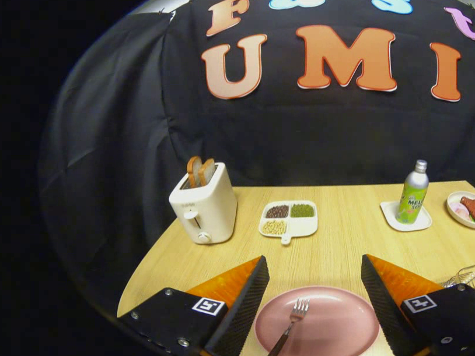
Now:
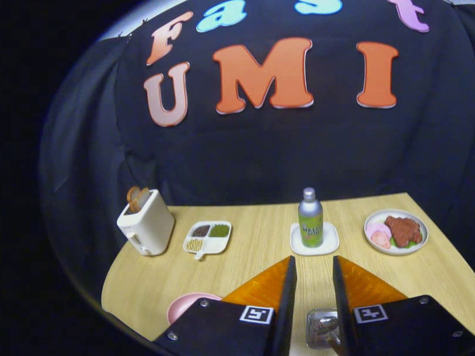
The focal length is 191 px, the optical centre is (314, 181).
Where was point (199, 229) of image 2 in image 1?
[274, 210]
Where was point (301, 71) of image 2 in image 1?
[387, 59]
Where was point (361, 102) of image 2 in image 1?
[434, 94]
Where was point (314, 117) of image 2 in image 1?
[392, 103]
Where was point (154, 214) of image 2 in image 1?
[223, 190]
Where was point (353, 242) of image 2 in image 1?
[440, 219]
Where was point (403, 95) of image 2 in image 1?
[465, 92]
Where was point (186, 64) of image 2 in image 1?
[262, 36]
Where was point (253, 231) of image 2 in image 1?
[340, 210]
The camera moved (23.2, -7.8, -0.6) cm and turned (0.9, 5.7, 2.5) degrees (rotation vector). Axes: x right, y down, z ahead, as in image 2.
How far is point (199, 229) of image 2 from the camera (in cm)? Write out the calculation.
Same point in image 1: (274, 210)
Lens distortion: too large to triangulate
Depth by eye ≈ 56.6 cm
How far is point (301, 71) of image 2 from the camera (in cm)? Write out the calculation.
Same point in image 1: (387, 59)
Lens distortion: too large to triangulate
Depth by eye ≈ 56.6 cm
